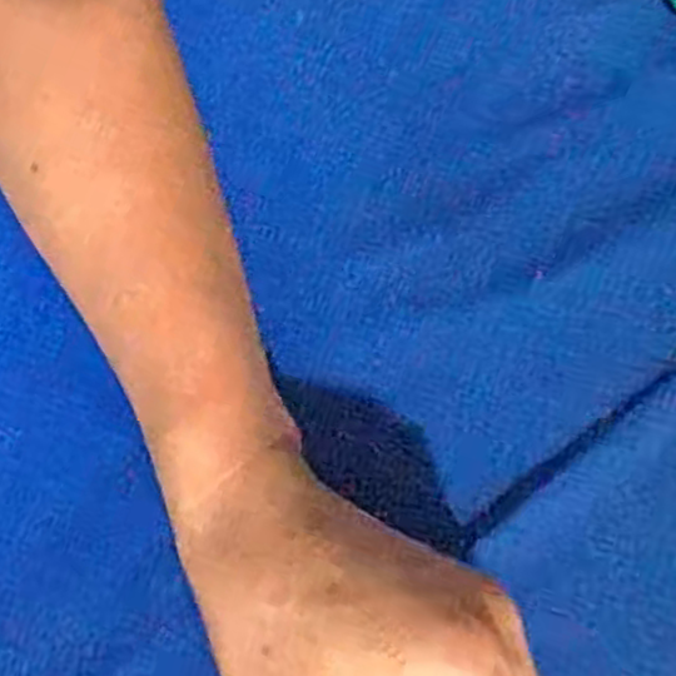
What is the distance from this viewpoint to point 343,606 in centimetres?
25.4

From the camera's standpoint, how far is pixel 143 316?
0.289 metres

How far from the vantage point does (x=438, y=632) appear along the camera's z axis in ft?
0.816

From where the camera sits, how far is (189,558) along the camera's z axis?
0.893ft

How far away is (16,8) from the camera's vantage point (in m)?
0.274

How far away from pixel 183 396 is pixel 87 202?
7.6 centimetres

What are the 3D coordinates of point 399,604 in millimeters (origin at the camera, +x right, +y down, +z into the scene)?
(14, 69, 253)

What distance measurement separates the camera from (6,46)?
0.284 meters

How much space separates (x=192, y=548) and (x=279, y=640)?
3.8 centimetres

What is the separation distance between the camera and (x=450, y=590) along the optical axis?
0.861 feet

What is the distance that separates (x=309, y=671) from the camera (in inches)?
9.89

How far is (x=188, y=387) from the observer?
0.282 m

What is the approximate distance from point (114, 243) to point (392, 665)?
0.151 metres

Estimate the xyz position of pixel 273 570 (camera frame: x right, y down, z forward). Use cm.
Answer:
(-2.0, 6.3, 25.8)

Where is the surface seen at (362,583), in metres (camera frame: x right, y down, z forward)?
(0.004, 0.065, 0.256)
